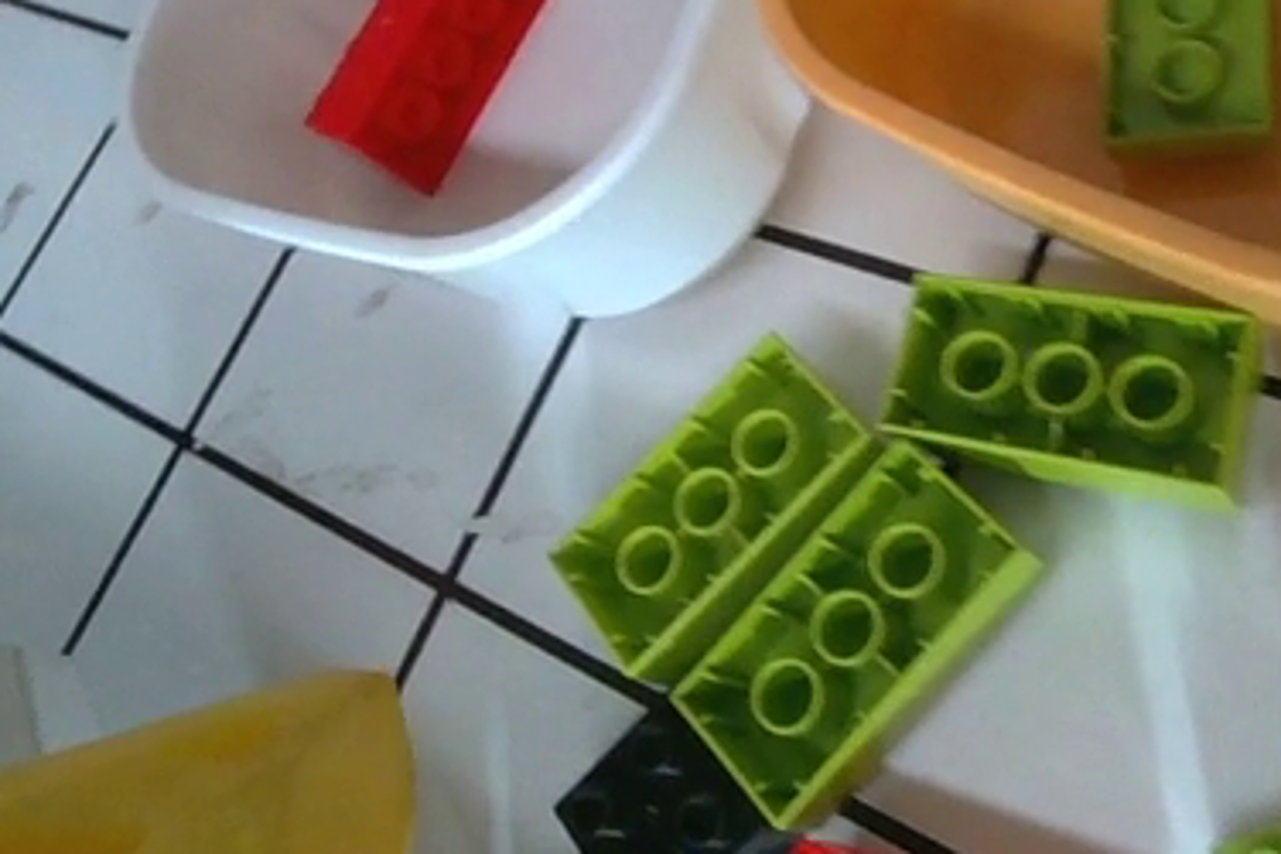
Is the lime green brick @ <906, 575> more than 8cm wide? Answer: no
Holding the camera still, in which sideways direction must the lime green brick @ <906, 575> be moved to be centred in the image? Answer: left
